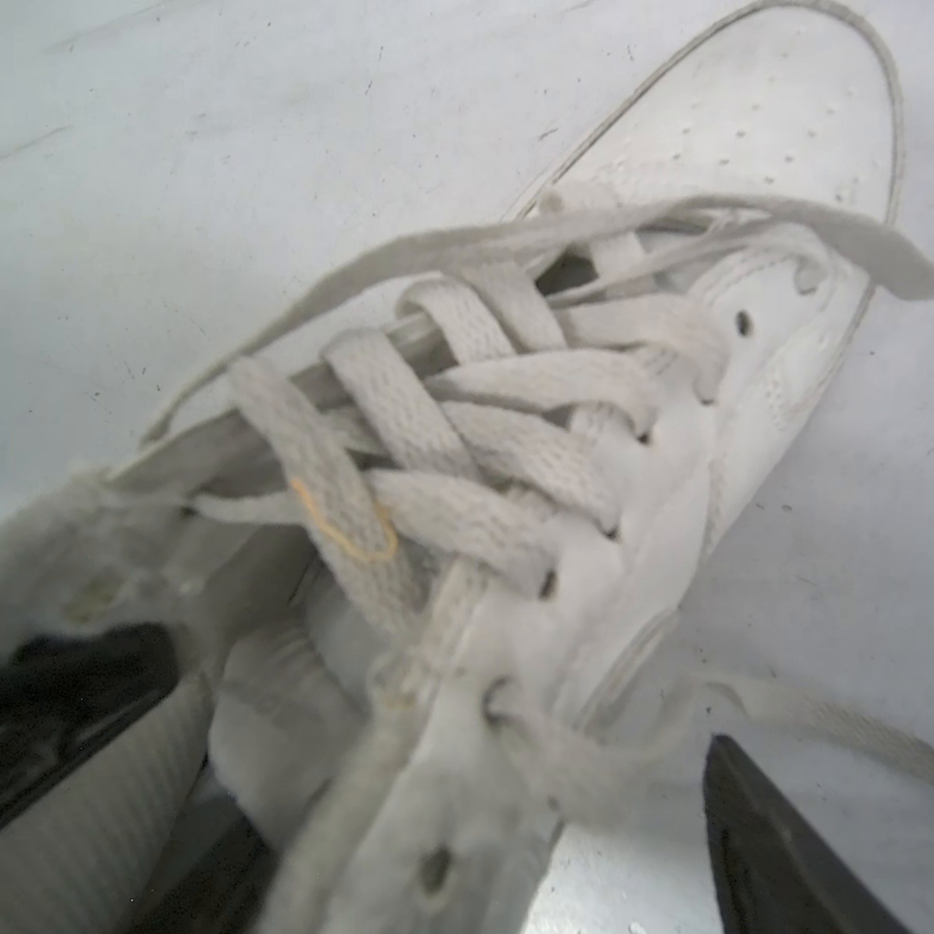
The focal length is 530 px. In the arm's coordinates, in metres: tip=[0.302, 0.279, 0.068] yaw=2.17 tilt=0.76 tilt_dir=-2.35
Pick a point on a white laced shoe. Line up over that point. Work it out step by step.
White laced shoe: at (511, 458)
Spot straight below the gripper: (556, 721)
Offset right in the picture ≈ 0.002 m
Offset up in the picture ≈ 0.046 m
Picture right, in the arm's axes = (cos(yaw), sin(yaw)) = (cos(2.17), sin(2.17)) = (-0.564, 0.826)
Picture up, in the arm's axes = (-sin(yaw), cos(yaw)) = (-0.826, -0.564)
Move = offset right * picture right + offset up * picture up = 0.002 * (-0.564, 0.826) + 0.046 * (-0.826, -0.564) = (-0.039, -0.024) m
Goal = tip + move = (0.302, 0.279) + (-0.039, -0.024) = (0.263, 0.255) m
Distance to move = sqrt((-0.039)^2 + (-0.024)^2) = 0.046 m
Lined up to begin with (within 0.02 m)? 0.046 >= 0.02, so no
